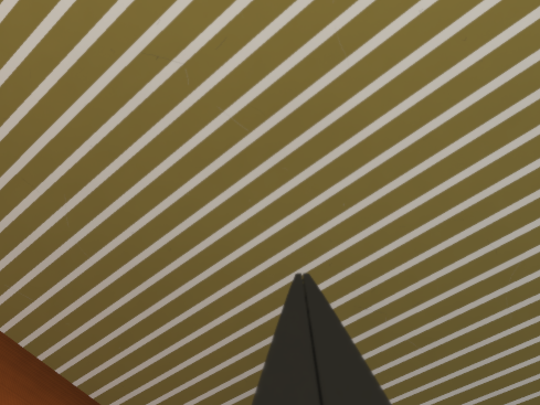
Looking through the camera, the surface at (476, 231) is about 18.8 cm away.
By my estimate, the surface at (60, 344) is 24.0 cm from the camera.
Of the surface at (522, 135) and the surface at (406, 317), the one nearer the lens is the surface at (522, 135).
The distance of the surface at (406, 317) from the surface at (179, 61) is about 19.4 cm.
The z-distance from the camera to the surface at (179, 61) is 16.0 cm.
